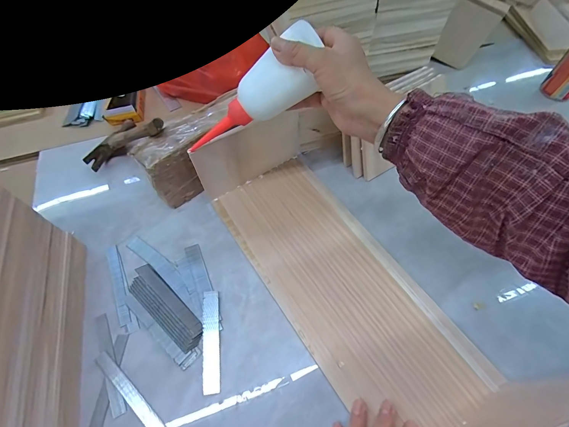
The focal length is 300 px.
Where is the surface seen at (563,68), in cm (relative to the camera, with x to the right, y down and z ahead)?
(46.9, -24.4, 50.8)

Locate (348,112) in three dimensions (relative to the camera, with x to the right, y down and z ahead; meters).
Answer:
(0.059, -0.094, 0.281)

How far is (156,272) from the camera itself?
15.66 inches

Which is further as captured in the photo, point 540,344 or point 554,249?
point 540,344

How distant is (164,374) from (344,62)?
1.223 feet

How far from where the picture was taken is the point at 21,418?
25.8 centimetres

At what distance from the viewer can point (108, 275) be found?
0.40m

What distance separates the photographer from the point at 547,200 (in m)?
0.22

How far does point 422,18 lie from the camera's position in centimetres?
37.8

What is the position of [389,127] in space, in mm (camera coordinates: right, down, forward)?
(90, -73, 259)

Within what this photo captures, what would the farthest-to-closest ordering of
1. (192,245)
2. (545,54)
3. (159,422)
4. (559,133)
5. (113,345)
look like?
1. (545,54)
2. (192,245)
3. (113,345)
4. (159,422)
5. (559,133)

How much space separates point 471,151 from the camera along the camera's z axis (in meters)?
0.22

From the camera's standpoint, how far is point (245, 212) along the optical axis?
435 millimetres

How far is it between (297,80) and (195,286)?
27.2cm

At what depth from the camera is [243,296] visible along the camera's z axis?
381 mm

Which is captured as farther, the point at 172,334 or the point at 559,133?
the point at 172,334

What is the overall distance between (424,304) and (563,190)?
19.8cm

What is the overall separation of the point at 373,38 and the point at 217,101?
0.22 meters

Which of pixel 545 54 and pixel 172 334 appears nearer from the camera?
pixel 172 334

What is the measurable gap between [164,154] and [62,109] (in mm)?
343

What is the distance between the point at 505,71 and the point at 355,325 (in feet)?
2.07

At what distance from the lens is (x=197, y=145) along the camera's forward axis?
13.90 inches

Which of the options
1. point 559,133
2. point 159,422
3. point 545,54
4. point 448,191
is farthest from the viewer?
point 545,54
